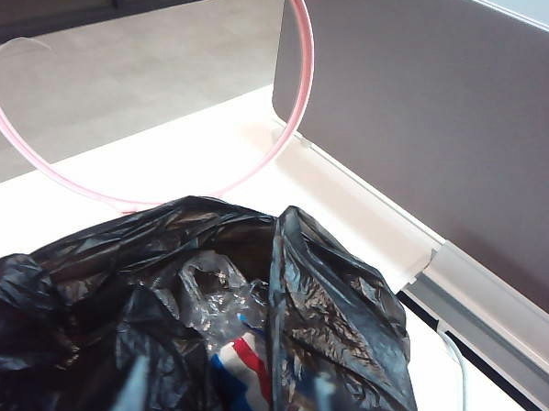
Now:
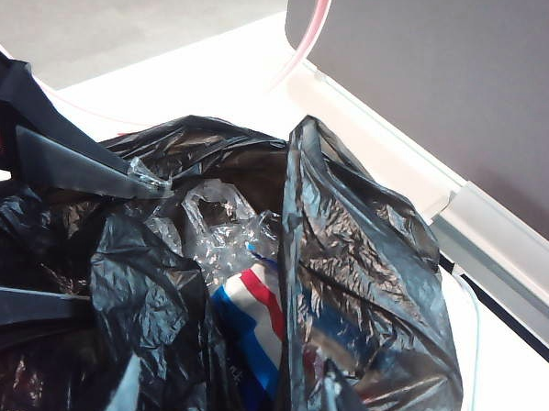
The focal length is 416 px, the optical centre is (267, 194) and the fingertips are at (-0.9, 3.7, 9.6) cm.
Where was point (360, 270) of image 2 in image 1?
[334, 338]
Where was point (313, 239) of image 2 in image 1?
[295, 312]
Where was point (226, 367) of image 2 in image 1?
out of view
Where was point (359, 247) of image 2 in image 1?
[333, 318]
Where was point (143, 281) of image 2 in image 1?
[156, 348]
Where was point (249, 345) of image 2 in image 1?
[240, 408]
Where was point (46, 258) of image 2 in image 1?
[50, 321]
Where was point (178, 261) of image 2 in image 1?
[185, 331]
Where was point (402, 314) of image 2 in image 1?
[369, 376]
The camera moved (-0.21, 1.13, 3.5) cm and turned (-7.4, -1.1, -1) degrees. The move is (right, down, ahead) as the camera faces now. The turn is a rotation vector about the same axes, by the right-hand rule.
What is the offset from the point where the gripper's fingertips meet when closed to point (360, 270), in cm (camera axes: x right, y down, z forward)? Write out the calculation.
In image 1: (334, 338)
Lens distortion: small
With the camera's turn undone = (334, 338) rotated by (7.4, 1.1, 1) degrees = (338, 282)
Disparity in x = 338 - 360 = -22 px
Pixels from centre = 338 - 267 = 71 px
Depth = (focal length × move right - pixels from centre × move ahead) / disparity = (416 × (-0.21) - 71 × 3.5) / (-22) = (-87.36 - 248.5) / (-22) = -335.86 / (-22) = 15.3 cm
Right of the camera = (x - centre x) × depth / focal length = (360 - 267) × 15.3 / 416 = 3.4 cm
Down from the camera = (y - centre y) × depth / focal length = (270 - 194) × 15.3 / 416 = 2.8 cm
From the fingertips = (right, down, depth) - fingertips = (3.4, 2.8, 15.3) - (-0.9, 3.7, 9.6) = (4.3, -0.9, 5.7) cm
Between the fingers? no
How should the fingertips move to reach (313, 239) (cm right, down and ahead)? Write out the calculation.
In image 1: (295, 312)
Lens distortion: small
With the camera's turn undone = (295, 312) rotated by (7.4, 1.1, 1) degrees = (301, 256)
Disparity in y = 256 - 239 = 17 px
Pixels from centre = 256 - 194 = 62 px
Depth = (focal length × move down - pixels from centre × move ahead) / disparity = (416 × 1.13 - 62 × 3.5) / 17 = (470.08 - 217) / 17 = 253.08 / 17 = 14.9 cm
Right of the camera = (x - centre x) × depth / focal length = (313 - 267) × 14.9 / 416 = 1.6 cm
Down from the camera = (y - centre y) × depth / focal length = (239 - 194) × 14.9 / 416 = 1.6 cm
From the fingertips = (right, down, depth) - fingertips = (1.6, 1.6, 14.9) - (-0.9, 3.7, 9.6) = (2.5, -2.1, 5.3) cm
Between the fingers? no
